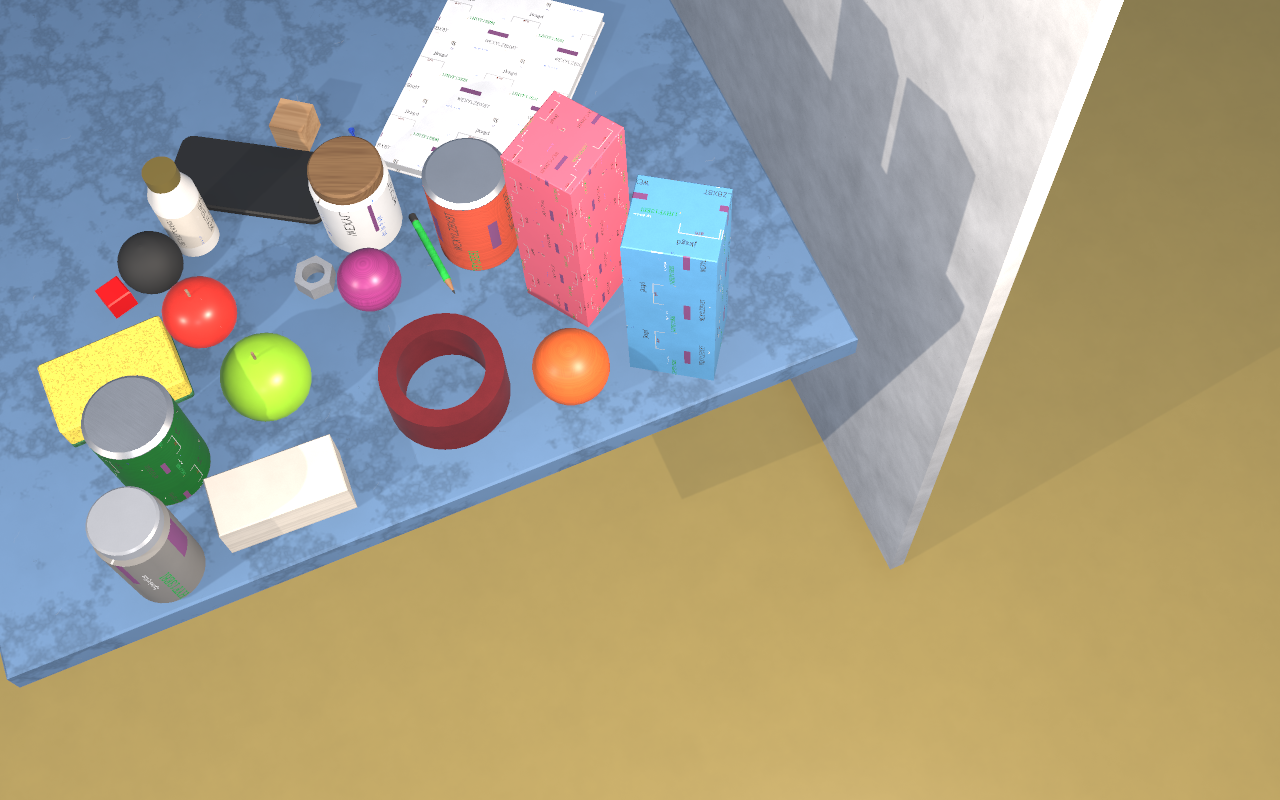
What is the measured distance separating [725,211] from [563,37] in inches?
15.84

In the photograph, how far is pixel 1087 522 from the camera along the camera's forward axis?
2.034 meters

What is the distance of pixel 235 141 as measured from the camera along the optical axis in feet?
4.663

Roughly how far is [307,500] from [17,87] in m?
0.570

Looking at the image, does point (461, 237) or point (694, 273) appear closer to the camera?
point (694, 273)

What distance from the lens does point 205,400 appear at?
4.307 ft

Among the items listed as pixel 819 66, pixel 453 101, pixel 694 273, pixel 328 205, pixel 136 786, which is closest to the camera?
pixel 694 273

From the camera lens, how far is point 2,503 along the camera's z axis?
4.190 ft

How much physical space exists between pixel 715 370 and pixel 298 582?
94.4cm

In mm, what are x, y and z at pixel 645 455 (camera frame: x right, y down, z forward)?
(8, 78, 2097)

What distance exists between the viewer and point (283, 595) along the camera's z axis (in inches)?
79.77

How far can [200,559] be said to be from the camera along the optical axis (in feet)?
4.030

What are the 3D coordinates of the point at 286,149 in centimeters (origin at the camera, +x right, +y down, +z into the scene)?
(-33.5, -23.8, 141.4)

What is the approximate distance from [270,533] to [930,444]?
75.2cm

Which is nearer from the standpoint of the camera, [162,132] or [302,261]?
[302,261]

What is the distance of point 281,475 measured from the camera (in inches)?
48.60

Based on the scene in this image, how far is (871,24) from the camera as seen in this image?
1358mm

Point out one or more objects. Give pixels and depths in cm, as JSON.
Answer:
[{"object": "block", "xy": [279, 493], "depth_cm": 122.8}]
